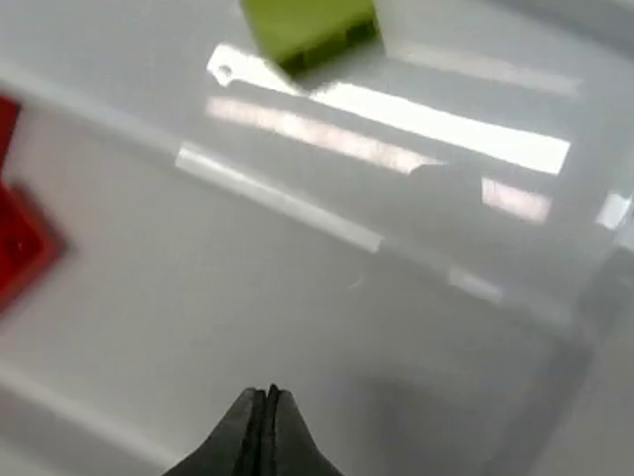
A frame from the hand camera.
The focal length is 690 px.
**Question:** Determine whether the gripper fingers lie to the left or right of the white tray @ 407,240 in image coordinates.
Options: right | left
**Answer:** left

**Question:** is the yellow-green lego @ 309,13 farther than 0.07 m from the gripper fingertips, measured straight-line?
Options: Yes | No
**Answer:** Yes

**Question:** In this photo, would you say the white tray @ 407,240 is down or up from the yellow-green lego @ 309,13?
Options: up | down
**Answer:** down

